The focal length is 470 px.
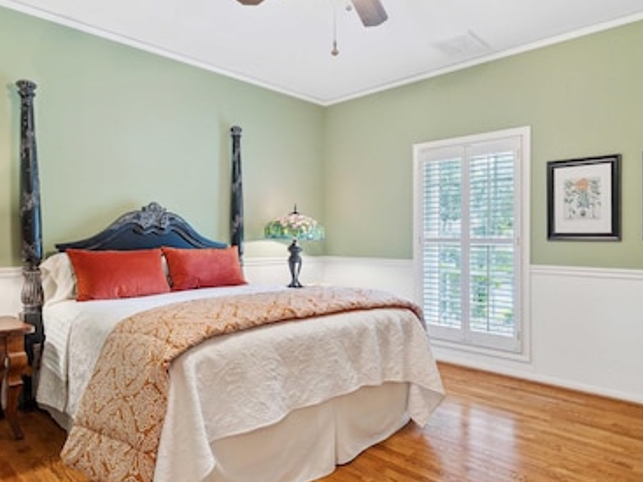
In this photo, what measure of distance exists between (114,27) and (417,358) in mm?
3267

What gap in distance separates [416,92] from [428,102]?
0.19 m

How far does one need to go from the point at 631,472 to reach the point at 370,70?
3.73 metres

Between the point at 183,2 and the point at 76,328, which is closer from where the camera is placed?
the point at 76,328

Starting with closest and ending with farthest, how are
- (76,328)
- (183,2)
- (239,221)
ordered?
(76,328), (183,2), (239,221)

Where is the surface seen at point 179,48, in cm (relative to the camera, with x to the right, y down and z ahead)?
(-114, -159, 406)

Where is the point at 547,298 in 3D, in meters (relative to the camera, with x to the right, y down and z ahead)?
(1.82, 0.46, 3.54)

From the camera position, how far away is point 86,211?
3.69m

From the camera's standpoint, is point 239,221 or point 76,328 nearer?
point 76,328

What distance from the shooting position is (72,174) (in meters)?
3.63

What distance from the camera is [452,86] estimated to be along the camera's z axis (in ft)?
13.8

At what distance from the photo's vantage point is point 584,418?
2.84m

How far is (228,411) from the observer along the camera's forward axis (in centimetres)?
193

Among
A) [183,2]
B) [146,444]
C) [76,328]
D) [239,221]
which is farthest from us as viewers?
[239,221]

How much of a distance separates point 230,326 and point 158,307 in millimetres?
572

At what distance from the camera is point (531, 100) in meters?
3.67

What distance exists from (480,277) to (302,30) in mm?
2474

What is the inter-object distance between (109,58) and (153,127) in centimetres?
57

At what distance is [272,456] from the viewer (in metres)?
2.12

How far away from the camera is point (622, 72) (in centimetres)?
319

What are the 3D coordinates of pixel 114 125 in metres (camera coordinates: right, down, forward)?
(-1.57, -0.89, 3.84)

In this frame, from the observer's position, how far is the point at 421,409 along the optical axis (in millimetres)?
2752
